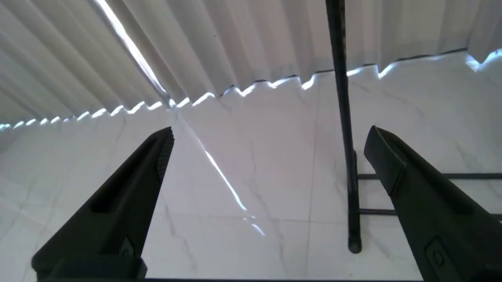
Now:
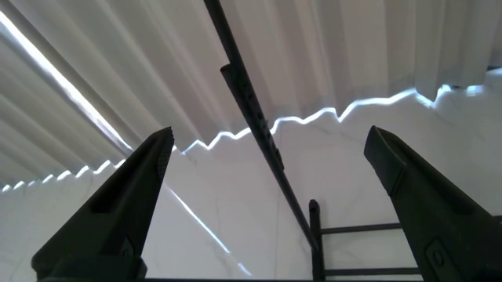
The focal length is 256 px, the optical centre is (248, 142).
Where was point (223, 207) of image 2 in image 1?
[259, 149]
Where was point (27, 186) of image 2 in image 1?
[62, 122]
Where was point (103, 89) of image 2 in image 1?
[148, 25]
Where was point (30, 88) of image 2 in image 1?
[76, 17]
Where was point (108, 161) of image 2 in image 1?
[143, 102]
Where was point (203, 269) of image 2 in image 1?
[240, 201]
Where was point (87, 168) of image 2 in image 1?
[122, 106]
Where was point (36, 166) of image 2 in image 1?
[72, 102]
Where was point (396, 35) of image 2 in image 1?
out of view
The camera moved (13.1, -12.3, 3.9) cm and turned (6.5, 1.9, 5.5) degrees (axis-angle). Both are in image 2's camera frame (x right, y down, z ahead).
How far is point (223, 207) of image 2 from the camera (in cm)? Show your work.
In image 1: (259, 149)
Lens distortion: small
Without the rotation = (259, 149) rotated by (-6.5, -1.9, -5.5) degrees = (253, 178)
Disparity in x = 253 - 223 = 30 px
Pixels from centre = 253 - 248 = 5 px
Depth = (focal length * move right - pixels from centre * move ahead) / disparity = (256 * 13.1 - 5 * 3.9) / 30 = (3353.6 - 19.5) / 30 = 3334.1 / 30 = 111.1 cm
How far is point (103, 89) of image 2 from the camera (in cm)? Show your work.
In image 1: (148, 25)
Lens distortion: small
Without the rotation = (148, 25) rotated by (-6.5, -1.9, -5.5) degrees = (133, 67)
Disparity in x = 133 - 103 = 30 px
Pixels from centre = 133 - 248 = -115 px
Depth = (focal length * move right - pixels from centre * move ahead) / disparity = (256 * 13.1 - (-115) * 3.9) / 30 = (3353.6 - (-448.5)) / 30 = 3802.1 / 30 = 126.7 cm
